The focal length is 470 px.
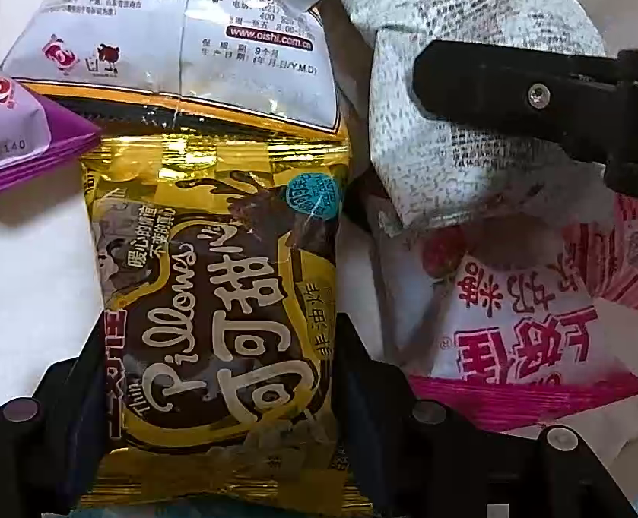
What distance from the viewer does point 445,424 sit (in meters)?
0.079

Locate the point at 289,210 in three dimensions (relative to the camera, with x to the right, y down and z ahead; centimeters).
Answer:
(-0.7, -1.2, 11.4)

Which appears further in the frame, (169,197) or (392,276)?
(392,276)

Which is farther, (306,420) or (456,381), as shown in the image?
(456,381)

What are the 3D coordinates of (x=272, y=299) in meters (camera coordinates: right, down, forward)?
(-0.010, 0.009, 0.099)

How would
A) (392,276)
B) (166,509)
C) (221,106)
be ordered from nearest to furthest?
(166,509)
(221,106)
(392,276)

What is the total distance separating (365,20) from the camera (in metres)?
0.112

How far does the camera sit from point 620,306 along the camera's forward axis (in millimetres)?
161

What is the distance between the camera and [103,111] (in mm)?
114

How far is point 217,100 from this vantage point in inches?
4.61

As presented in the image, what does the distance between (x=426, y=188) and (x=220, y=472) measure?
78 mm

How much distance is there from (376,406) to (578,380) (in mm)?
81

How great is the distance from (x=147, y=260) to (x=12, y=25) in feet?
0.426

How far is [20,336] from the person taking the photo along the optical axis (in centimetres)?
13.1

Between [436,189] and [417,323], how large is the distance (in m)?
0.042

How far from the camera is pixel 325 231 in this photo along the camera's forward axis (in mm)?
114

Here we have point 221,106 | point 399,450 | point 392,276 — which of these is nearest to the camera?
point 399,450

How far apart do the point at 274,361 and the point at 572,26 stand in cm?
10.3

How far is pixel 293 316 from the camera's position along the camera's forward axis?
0.099 metres

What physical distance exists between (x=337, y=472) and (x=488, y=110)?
0.084m

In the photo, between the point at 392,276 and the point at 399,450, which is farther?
the point at 392,276

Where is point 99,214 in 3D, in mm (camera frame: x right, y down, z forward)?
(-53, -10, 106)

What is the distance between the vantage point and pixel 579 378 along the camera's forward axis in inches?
4.93
